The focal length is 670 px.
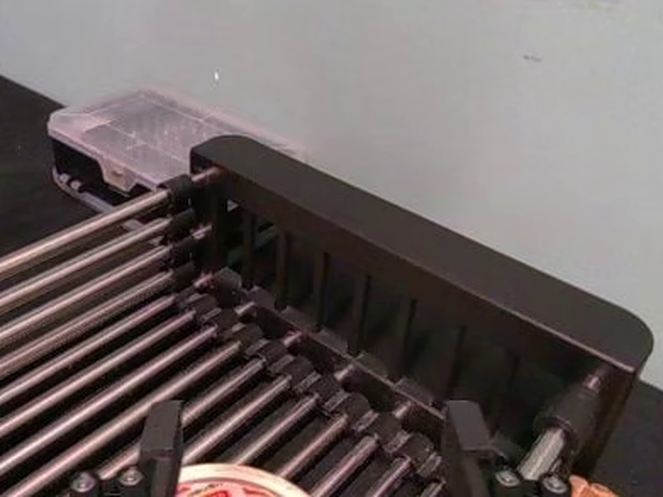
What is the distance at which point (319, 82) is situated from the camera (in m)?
0.40

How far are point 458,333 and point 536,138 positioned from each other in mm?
119

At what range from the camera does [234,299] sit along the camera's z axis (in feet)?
1.13

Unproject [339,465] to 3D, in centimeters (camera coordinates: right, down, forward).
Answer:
(0.3, 8.5, 26.7)

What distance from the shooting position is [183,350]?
1.023 ft

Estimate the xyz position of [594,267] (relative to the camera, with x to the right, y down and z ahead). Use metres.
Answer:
(0.129, 0.009, 0.337)

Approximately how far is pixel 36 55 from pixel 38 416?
1.361ft

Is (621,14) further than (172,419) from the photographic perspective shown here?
Yes

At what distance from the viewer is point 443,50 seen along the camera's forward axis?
1.105ft

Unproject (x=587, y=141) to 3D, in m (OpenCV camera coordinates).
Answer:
(0.117, -0.049, 0.312)

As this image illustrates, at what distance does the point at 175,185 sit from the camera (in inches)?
12.28

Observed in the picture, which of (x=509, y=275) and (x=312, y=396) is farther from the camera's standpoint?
(x=312, y=396)

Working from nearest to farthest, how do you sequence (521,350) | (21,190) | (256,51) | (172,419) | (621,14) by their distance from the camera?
(172,419) < (521,350) < (621,14) < (256,51) < (21,190)

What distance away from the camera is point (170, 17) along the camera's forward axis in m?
0.45

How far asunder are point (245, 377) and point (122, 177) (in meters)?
0.16

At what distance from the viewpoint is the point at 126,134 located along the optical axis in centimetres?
41.8

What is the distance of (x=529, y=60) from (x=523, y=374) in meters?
0.15

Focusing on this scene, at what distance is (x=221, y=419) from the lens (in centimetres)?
28.2

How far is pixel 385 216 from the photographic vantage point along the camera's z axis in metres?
0.28

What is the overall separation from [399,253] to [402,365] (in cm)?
5.8

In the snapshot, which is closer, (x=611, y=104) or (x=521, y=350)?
(x=521, y=350)

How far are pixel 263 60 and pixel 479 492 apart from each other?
0.32 m

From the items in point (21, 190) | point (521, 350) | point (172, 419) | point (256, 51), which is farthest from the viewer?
point (21, 190)
